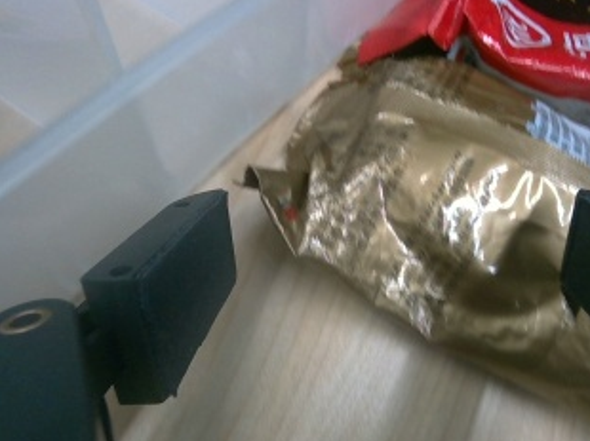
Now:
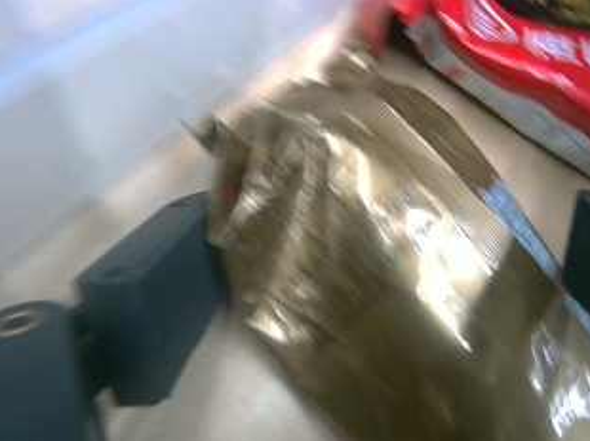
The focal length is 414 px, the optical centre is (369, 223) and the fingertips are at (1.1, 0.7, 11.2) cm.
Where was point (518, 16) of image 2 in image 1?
[550, 18]
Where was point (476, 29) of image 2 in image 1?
[509, 39]
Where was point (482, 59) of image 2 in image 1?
[521, 69]
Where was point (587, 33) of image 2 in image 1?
out of view
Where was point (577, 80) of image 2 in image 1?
out of view
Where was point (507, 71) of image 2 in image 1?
[548, 76]
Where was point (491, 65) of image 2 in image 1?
[532, 73]
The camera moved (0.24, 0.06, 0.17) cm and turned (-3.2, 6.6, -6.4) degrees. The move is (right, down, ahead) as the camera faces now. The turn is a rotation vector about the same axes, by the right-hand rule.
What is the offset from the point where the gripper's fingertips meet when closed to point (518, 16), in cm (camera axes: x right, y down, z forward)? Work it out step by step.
Match in image 1: (550, 18)
Lens distortion: small
With the camera's turn undone = (550, 18) rotated by (3.2, -6.6, 6.4) degrees = (522, 17)
Disparity in x = 522 − 518 = 4 px, too small to triangulate
Depth ≈ 14.1 cm
Right of the camera ≈ 5.1 cm
Down from the camera ≈ -7.2 cm
Offset = (right, down, depth) − fingertips = (5.1, -7.2, 14.1) − (1.1, 0.7, 11.2) = (4.0, -7.9, 2.9) cm
Between the fingers? no
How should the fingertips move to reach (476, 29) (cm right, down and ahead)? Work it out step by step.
Match in image 1: (509, 39)
Lens distortion: small
With the camera's turn undone = (509, 39) rotated by (3.2, -6.6, 6.4) degrees = (481, 32)
Disparity in x = 481 − 476 = 5 px, too small to triangulate
Depth ≈ 12.7 cm
Right of the camera = (x − centre x) × depth / focal length = (476 − 369) × 12.7 / 414 = 3.3 cm
Down from the camera = (y − centre y) × depth / focal length = (29 − 223) × 12.7 / 414 = -6.0 cm
Offset = (right, down, depth) − fingertips = (3.3, -6.0, 12.7) − (1.1, 0.7, 11.2) = (2.2, -6.7, 1.5) cm
Between the fingers? no
